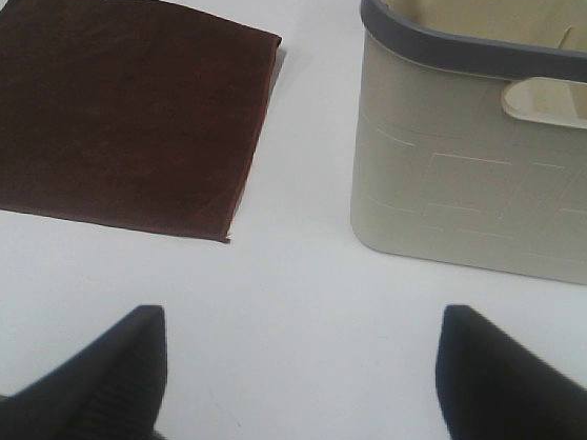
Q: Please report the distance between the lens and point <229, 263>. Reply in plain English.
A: Looks like 41 cm.
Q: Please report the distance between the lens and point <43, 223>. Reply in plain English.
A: Looks like 43 cm.
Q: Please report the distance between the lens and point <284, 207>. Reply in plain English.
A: Looks like 45 cm.
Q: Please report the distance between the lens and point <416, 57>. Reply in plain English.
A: Looks like 26 cm.
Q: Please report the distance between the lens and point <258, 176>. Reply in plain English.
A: Looks like 47 cm.
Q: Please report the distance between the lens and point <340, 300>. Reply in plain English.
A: Looks like 39 cm.
